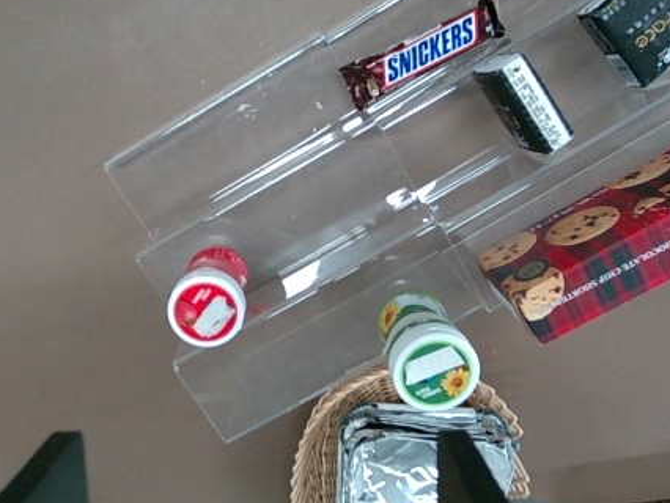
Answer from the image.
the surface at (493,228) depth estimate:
585 mm
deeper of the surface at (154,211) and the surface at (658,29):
the surface at (154,211)
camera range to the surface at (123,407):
628 mm
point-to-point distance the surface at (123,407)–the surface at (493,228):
404 mm
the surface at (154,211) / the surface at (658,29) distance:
423 mm
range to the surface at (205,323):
409 mm
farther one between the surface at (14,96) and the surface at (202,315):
the surface at (14,96)
